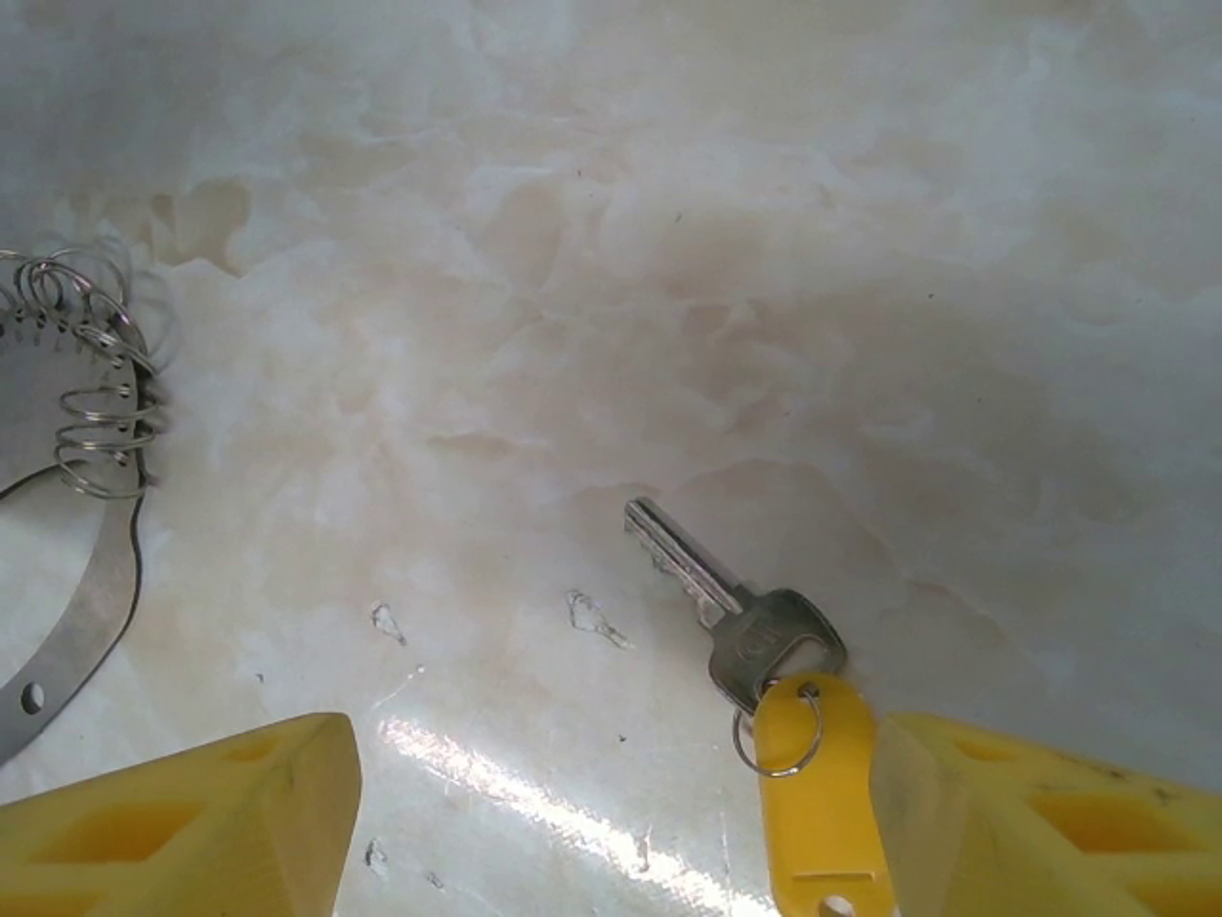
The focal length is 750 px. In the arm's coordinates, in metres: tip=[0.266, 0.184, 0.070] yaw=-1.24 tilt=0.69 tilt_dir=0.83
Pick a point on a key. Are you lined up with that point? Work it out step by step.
Key: pixel (770, 640)
Going straight down, the gripper lands at: (723, 683)
Error right in the picture ~ 0.009 m
Error up in the picture ~ 0.008 m
Picture right, in the arm's axes = (cos(yaw), sin(yaw)) = (cos(-1.24), sin(-1.24)) = (0.325, -0.946)
Picture up, in the arm's axes = (-sin(yaw), cos(yaw)) = (0.946, 0.325)
Move = error right * picture right + error up * picture up = 0.009 * (0.325, -0.946) + 0.008 * (0.946, 0.325) = (0.010, -0.006) m
Goal = tip + move = (0.266, 0.184) + (0.010, -0.006) = (0.276, 0.178) m
Length of the move = sqrt(0.010**2 + (-0.006)**2) = 0.012 m
Lined up (within 0.02 m)? 0.012 < 0.02, so yes
